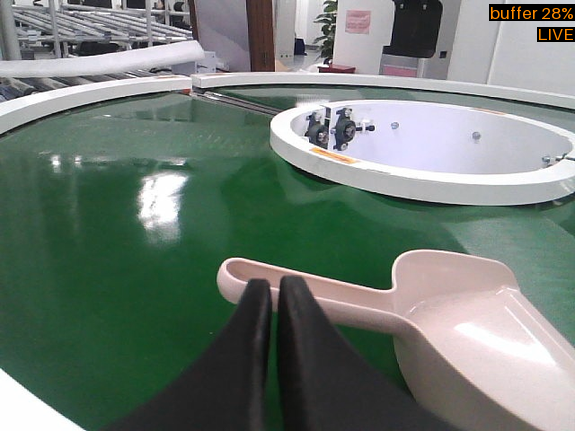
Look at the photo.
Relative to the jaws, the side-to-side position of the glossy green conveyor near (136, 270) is 12.9 cm left.
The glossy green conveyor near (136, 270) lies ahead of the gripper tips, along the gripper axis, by 27.8 cm.
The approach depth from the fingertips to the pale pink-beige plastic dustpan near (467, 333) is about 19.4 cm.
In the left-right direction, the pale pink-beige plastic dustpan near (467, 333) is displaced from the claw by 16.2 cm right.
